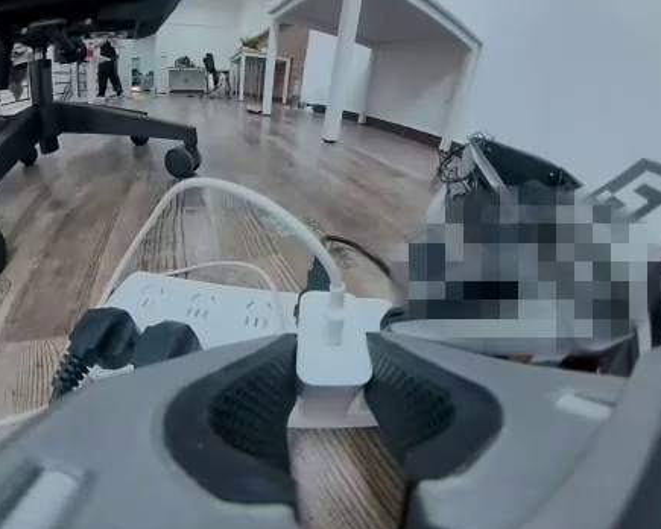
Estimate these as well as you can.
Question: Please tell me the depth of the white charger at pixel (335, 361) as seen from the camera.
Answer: 100 mm

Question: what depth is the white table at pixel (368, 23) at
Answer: 928 mm

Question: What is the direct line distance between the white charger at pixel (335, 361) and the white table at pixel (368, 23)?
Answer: 1720 mm

